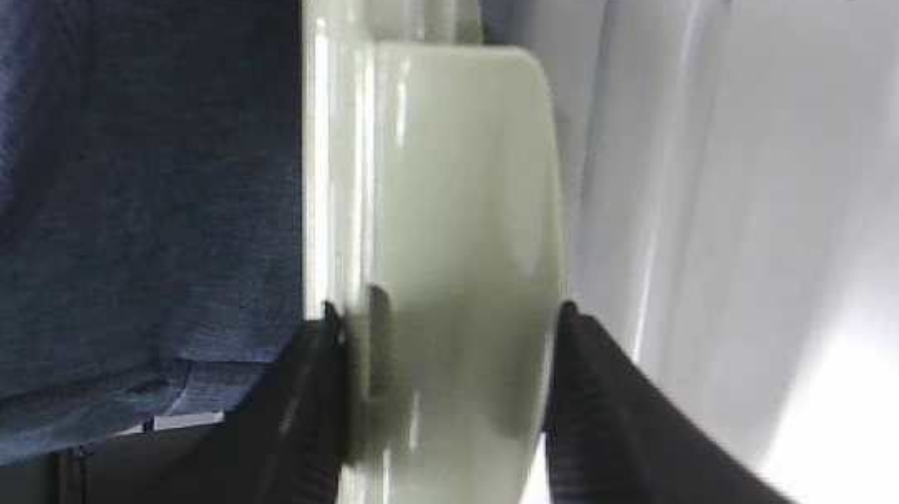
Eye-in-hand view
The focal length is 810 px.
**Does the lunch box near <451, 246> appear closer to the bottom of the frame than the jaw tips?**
No.

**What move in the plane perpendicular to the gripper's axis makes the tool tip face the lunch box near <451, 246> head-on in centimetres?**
Right 0.0 centimeters; up 2.5 centimeters.

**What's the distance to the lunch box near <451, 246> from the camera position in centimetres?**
About 10.3 centimeters.

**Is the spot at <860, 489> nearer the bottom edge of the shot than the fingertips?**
Yes.

